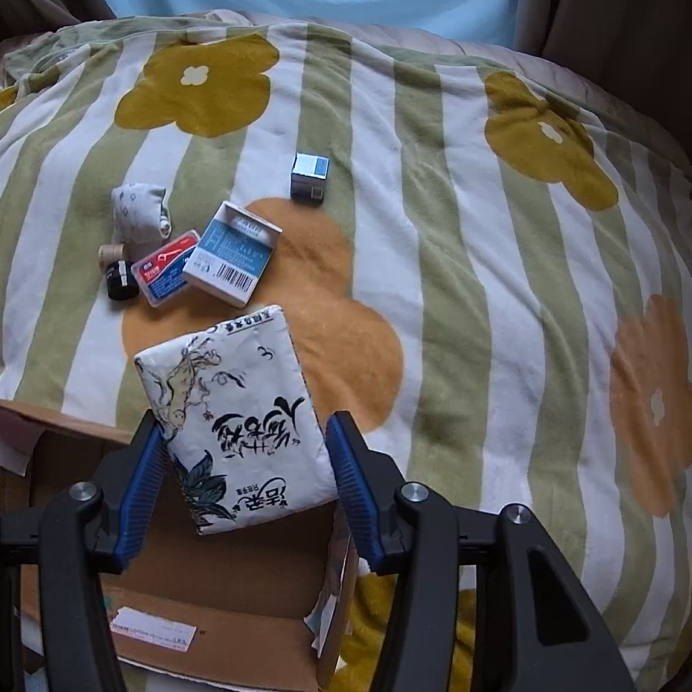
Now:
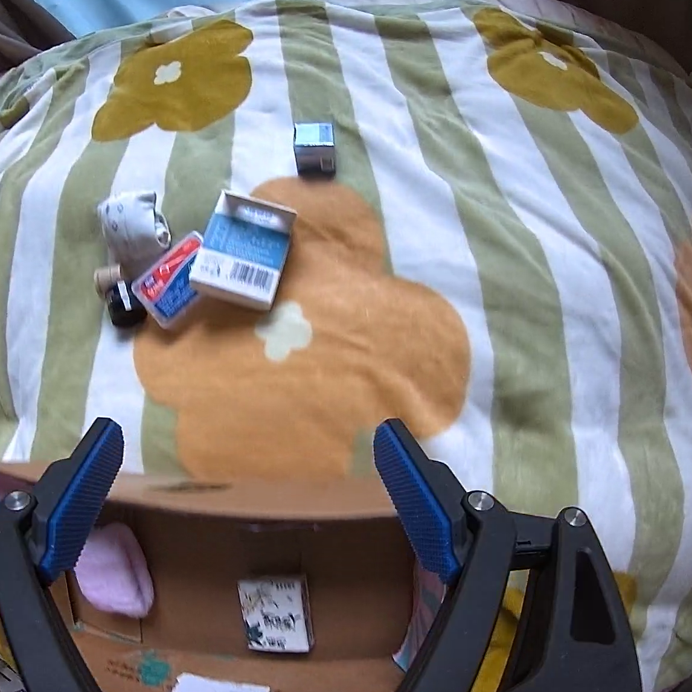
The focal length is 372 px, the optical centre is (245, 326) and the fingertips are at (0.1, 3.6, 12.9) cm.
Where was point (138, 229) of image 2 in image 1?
[145, 218]
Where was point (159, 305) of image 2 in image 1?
[152, 286]
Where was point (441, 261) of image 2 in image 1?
[394, 294]
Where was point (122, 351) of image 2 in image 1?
[112, 320]
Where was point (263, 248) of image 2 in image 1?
[248, 256]
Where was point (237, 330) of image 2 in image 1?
[213, 320]
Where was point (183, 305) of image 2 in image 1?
[172, 291]
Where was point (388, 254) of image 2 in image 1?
[351, 280]
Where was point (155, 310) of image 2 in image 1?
[148, 290]
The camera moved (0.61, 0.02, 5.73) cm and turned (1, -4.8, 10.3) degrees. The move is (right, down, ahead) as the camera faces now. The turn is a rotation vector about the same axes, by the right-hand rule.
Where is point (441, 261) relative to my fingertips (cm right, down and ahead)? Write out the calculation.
Match in image 1: (394, 294)
Lens distortion: too large to triangulate
Depth by eye ≈ 26.0 cm
Right of the camera ≈ 15.3 cm
Down from the camera ≈ -5.1 cm
From the fingertips = (right, down, depth) - fingertips = (15.3, -5.1, 26.0) - (0.1, 3.6, 12.9) = (15.2, -8.7, 13.1) cm
Is that point where the fingertips would close? no
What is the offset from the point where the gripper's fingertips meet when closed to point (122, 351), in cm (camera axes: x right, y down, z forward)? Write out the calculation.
Match in image 1: (112, 320)
Lens distortion: too large to triangulate
Depth by eye ≈ 33.3 cm
Right of the camera ≈ -11.5 cm
Down from the camera ≈ 2.3 cm
From the fingertips = (right, down, depth) - fingertips = (-11.5, 2.3, 33.3) - (0.1, 3.6, 12.9) = (-11.6, -1.3, 20.4) cm
Is that point where the fingertips would close? no
